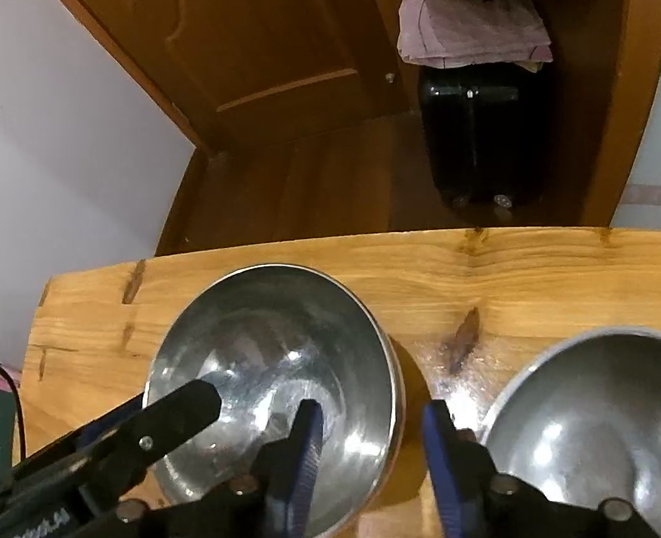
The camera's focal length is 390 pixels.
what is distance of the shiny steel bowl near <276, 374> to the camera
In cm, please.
About 16.5 centimetres.
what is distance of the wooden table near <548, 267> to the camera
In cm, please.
About 18.4 centimetres.
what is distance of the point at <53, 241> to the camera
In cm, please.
About 89.5 centimetres.
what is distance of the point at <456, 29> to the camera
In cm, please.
About 58.5 centimetres.
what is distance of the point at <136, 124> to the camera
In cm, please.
About 117.8 centimetres.
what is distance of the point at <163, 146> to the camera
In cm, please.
About 131.4 centimetres.
